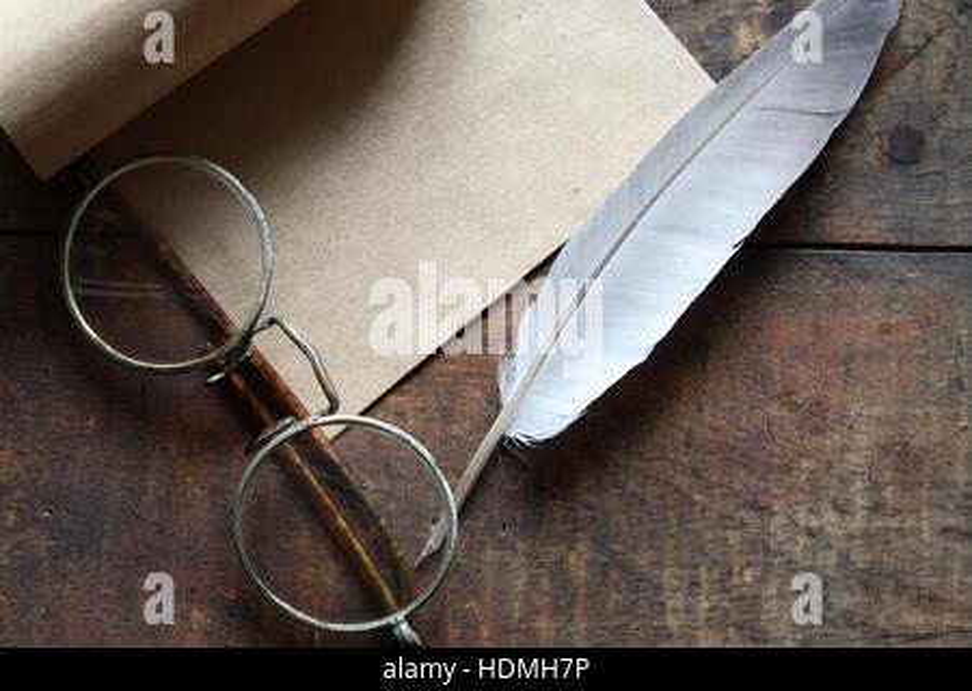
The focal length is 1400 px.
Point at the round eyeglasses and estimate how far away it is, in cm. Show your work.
Pixel: (299, 469)
Edge pixels: (109, 175), (420, 642)
Apparent size = sqrt((420 - 109)^2 + (642 - 175)^2) = 561 px
Physical size ≈ 11.0 cm
Distance = focal length * physical size / apparent size = 1400 * 11.0 / 561 = 27.5 cm
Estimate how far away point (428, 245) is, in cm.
28.2
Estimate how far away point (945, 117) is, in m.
0.286
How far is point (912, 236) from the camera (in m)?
0.284
